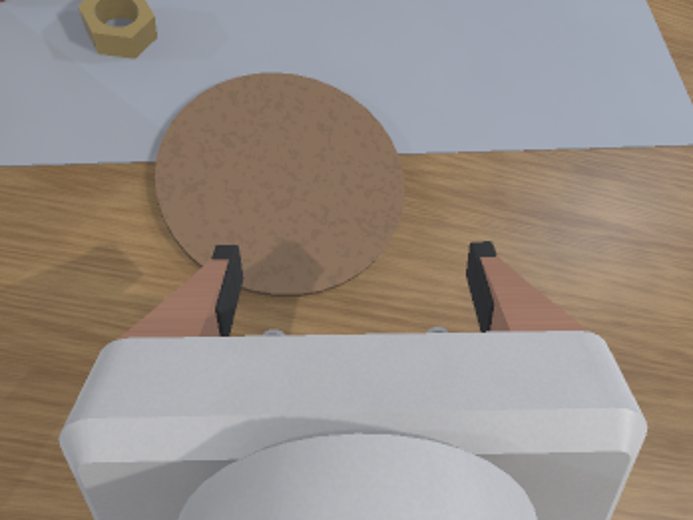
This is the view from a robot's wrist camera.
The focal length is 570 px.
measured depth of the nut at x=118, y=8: 24 cm
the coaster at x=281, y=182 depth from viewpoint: 23 cm
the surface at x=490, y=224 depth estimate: 25 cm
